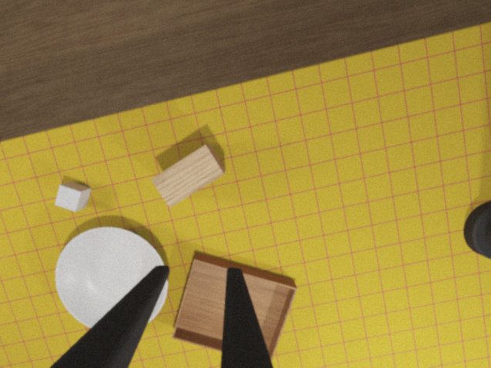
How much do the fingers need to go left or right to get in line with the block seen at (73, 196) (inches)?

Roughly 8.6 in left.

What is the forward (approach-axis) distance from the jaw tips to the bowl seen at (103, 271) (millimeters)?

295 mm or so.

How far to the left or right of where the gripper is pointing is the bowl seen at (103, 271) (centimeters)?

19.6 cm left.

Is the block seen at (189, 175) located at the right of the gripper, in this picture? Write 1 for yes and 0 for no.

0

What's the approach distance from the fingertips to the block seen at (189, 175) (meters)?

About 0.230 m along the axis.

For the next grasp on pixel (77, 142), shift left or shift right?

It's left for pixel (77, 142).

